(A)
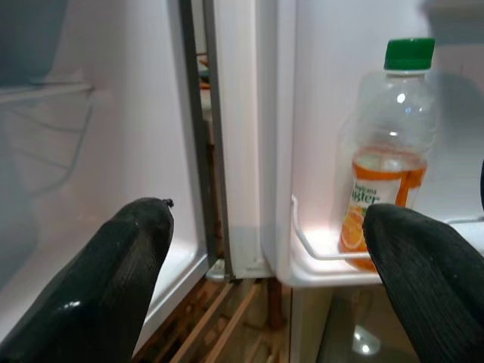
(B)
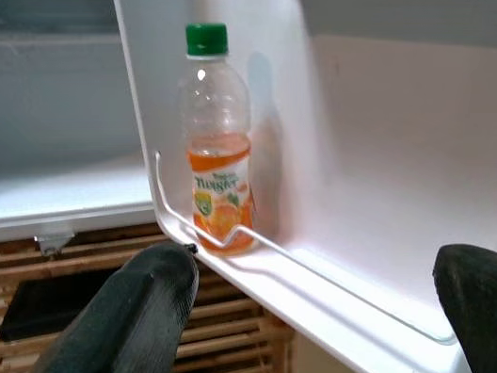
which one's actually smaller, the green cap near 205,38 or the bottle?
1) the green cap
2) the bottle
1
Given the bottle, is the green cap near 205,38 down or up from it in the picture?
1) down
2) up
2
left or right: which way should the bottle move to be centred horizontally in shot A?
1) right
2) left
2
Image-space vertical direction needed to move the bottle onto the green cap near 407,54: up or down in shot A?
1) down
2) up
2
